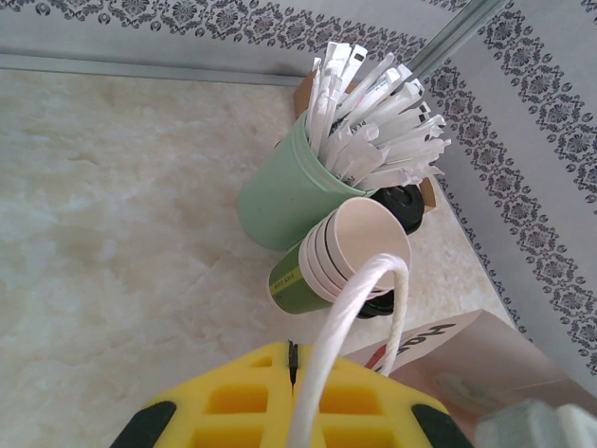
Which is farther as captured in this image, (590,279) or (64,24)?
(590,279)

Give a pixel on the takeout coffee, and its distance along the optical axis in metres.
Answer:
[402, 201], 0.441 metres

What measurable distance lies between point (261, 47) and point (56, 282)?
43.8cm

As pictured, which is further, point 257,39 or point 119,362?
point 257,39

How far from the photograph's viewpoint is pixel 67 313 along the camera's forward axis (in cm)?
32.1

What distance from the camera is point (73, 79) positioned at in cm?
41.8

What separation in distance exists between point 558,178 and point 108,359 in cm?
72.0

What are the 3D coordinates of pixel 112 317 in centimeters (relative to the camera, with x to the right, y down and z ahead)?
(-17.2, 8.7, 33.8)

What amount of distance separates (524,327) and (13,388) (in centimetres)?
80.0

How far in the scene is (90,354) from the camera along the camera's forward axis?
31.7cm

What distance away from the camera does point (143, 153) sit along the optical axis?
0.426 metres

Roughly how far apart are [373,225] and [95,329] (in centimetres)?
27.4

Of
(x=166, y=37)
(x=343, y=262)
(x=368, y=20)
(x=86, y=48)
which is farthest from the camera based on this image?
(x=368, y=20)

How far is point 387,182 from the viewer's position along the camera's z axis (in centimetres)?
33.3

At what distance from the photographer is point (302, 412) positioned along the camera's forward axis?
0.060m

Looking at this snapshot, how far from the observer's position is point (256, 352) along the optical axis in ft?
0.277

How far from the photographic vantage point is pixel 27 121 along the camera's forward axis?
14.62 inches

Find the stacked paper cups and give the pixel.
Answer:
(350, 248)

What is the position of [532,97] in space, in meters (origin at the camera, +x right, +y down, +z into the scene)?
(0.407, -0.221, 0.653)
